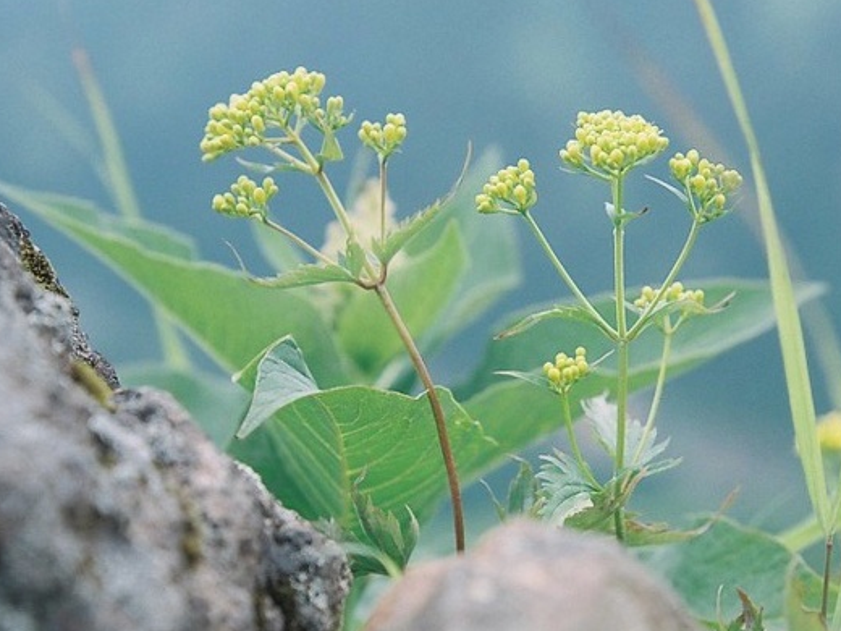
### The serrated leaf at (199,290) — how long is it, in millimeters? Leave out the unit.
75

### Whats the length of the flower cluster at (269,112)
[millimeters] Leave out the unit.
20

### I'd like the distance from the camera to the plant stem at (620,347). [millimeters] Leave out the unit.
320

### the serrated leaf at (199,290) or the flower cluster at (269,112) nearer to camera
flower cluster

